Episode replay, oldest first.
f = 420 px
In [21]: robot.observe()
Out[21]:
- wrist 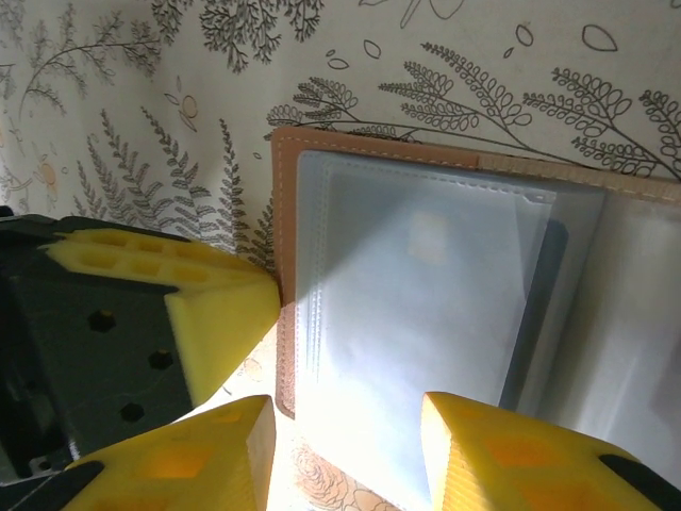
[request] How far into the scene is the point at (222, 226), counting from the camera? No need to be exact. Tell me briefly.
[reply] About 6 inches.
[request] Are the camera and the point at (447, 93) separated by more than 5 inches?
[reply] No
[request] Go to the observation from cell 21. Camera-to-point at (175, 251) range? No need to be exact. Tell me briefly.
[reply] Estimated at 5 inches.
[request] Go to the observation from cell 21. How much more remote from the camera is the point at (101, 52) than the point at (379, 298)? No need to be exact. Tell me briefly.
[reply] Just about 2 inches.
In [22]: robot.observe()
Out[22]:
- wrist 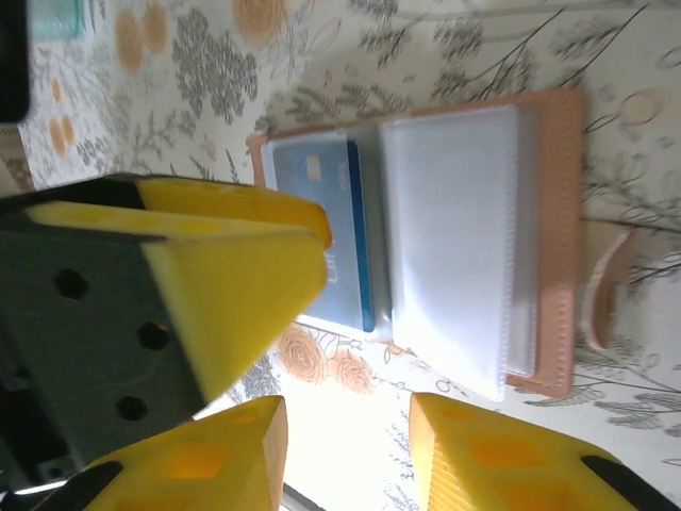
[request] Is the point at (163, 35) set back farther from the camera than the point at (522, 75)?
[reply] Yes
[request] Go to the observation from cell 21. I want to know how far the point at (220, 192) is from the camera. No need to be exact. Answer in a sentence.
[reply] It's roughly 6 inches from the lens.
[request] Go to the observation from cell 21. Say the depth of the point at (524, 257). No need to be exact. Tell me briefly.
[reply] 3 inches from the camera.
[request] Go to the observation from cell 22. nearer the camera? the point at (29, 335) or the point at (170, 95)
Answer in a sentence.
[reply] The point at (29, 335) is in front.
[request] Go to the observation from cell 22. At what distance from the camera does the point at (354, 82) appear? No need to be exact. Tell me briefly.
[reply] Close to 7 inches.
